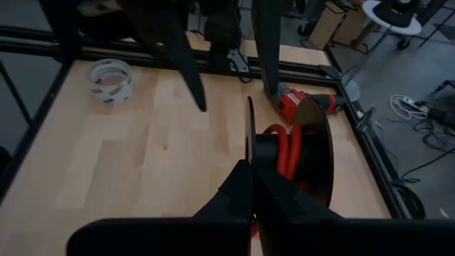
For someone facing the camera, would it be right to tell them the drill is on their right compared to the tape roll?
No

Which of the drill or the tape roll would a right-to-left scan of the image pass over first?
The drill

